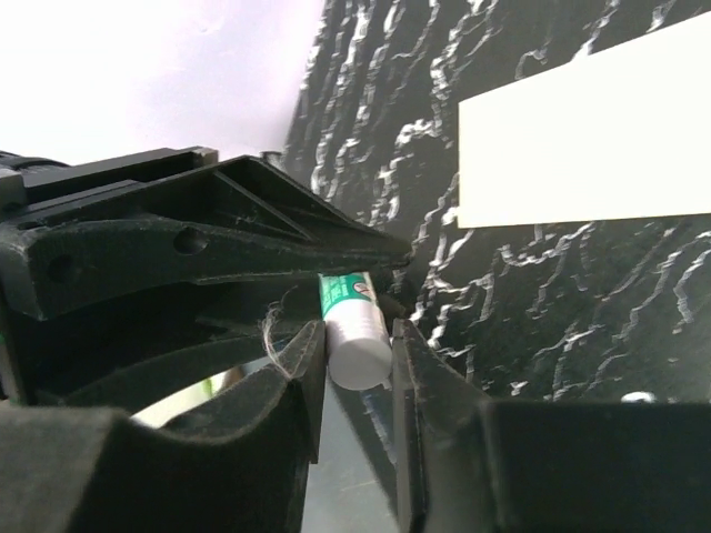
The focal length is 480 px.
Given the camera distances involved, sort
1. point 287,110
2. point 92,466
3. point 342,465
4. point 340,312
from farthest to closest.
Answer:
point 287,110, point 342,465, point 340,312, point 92,466

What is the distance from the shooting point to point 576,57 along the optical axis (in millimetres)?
322

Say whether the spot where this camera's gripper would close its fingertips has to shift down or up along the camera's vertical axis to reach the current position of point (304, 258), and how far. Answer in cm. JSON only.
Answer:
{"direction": "up", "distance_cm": 2.2}

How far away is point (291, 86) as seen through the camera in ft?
2.308

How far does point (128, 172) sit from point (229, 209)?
0.035 metres

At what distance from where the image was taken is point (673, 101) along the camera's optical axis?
26.9cm

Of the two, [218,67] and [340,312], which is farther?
[218,67]

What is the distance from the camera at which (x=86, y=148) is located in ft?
2.199

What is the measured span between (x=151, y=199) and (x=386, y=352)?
8.7 centimetres

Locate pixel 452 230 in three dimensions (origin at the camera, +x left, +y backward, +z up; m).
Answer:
(-0.089, -0.434, 0.033)

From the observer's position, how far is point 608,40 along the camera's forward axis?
11.89 inches

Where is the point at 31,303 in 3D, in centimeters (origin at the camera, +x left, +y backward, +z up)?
(8.0, -12.3, -0.9)

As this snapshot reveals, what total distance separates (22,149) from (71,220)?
0.633 meters

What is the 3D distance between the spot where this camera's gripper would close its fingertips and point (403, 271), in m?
0.355

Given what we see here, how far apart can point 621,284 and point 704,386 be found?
0.075 meters

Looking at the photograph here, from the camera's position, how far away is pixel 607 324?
31.1 cm

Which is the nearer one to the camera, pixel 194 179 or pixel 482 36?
pixel 194 179

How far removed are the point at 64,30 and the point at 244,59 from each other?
0.208 metres

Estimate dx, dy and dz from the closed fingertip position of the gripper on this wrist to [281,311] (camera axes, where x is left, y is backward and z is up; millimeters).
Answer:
(28, -32, 2)

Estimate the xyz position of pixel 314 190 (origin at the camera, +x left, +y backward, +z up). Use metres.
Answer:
(0.054, -0.662, 0.103)

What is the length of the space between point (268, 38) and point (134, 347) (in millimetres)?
609

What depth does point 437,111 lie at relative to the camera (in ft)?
1.456

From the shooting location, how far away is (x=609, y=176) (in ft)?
0.997

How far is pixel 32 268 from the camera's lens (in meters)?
0.118

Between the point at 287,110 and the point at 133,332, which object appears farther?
the point at 287,110

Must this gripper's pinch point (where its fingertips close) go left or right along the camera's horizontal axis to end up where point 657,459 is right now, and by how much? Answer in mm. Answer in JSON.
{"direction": "right", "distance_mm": 19}

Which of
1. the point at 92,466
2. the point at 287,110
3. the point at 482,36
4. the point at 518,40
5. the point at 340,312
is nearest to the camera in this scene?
the point at 92,466
